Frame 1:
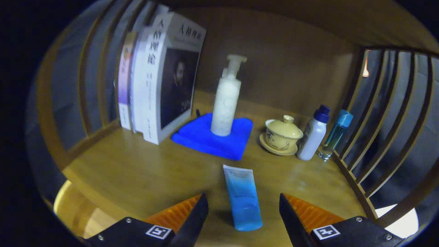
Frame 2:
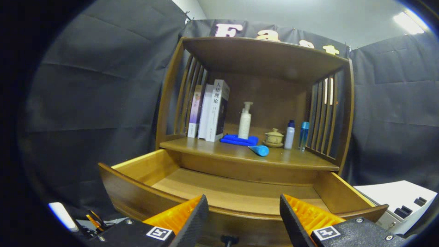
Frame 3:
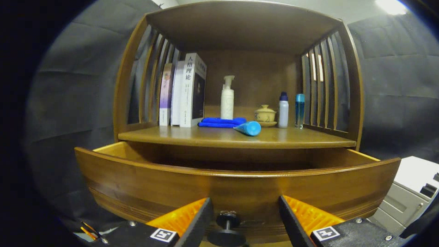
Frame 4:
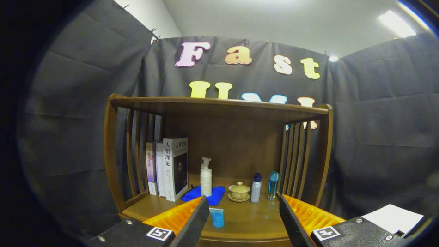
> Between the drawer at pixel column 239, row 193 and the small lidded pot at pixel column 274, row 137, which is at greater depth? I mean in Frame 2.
small lidded pot
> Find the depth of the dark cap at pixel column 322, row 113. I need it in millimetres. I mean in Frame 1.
226
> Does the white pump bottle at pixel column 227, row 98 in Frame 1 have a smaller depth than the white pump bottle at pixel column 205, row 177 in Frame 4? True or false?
True
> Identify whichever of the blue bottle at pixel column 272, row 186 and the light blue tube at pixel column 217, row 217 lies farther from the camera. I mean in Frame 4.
blue bottle
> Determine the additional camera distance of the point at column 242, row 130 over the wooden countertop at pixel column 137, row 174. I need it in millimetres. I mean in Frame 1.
129
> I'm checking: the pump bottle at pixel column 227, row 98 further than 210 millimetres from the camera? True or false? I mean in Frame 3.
True
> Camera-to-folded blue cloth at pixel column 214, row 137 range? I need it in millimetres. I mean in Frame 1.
271
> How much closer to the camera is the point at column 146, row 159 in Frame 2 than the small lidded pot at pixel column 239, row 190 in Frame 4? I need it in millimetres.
148
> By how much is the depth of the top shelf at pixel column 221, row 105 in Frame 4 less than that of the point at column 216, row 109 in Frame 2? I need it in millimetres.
238
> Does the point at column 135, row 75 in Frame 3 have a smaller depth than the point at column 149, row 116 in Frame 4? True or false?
False
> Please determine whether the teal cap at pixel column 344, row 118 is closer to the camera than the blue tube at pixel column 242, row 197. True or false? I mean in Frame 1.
False
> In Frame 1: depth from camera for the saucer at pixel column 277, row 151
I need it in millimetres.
264
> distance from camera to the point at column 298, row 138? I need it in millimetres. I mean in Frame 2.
631
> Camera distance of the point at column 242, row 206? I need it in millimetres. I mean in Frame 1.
132
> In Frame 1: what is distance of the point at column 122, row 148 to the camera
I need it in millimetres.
231
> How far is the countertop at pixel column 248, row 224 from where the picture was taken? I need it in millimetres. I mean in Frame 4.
330
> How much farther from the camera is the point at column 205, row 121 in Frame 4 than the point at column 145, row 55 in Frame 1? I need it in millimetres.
436
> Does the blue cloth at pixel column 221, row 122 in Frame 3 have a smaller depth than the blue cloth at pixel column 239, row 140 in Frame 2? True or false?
True
